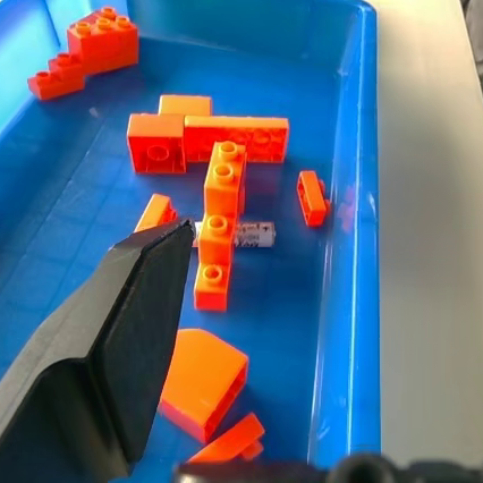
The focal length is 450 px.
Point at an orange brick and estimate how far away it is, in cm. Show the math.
Position in the image: (265, 136)
Opposite edges: (185, 138), (287, 140)
Size in the image = √((287 − 185)² + (140 − 138)²) = 102 px
Actual size ≈ 5.7 cm
Distance = focal length × actual size / size in the image = 450 × 5.7 / 102 = 25.1 cm
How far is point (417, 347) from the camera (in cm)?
21.4
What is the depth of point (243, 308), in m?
0.209
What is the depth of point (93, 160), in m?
0.251
